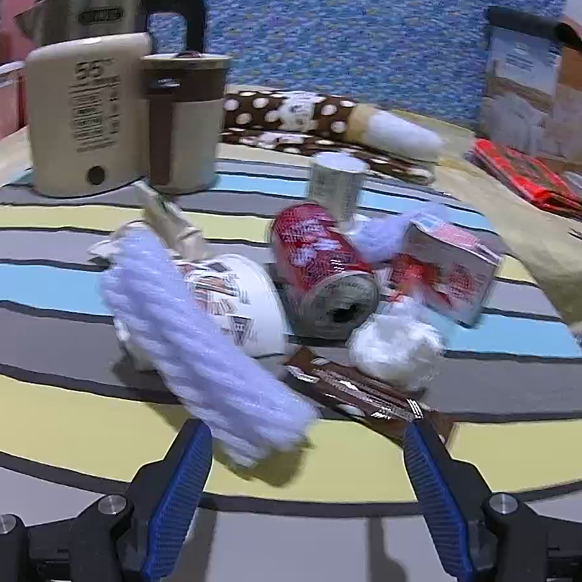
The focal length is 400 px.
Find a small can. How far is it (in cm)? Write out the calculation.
Position in the image: (331, 288)
Opposite edges: (285, 284), (360, 256)
Size in the image = sqrt((360 - 285)^2 + (284 - 256)^2) = 80 px
Physical size ≈ 4.6 cm
Distance from the camera = focal length * physical size / size in the image = 400 * 4.6 / 80 = 23.0 cm
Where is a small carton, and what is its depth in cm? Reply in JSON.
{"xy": [445, 259], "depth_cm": 25.9}
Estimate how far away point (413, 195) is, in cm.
45.8
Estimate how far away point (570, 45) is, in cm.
79.4
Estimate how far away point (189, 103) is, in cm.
29.8
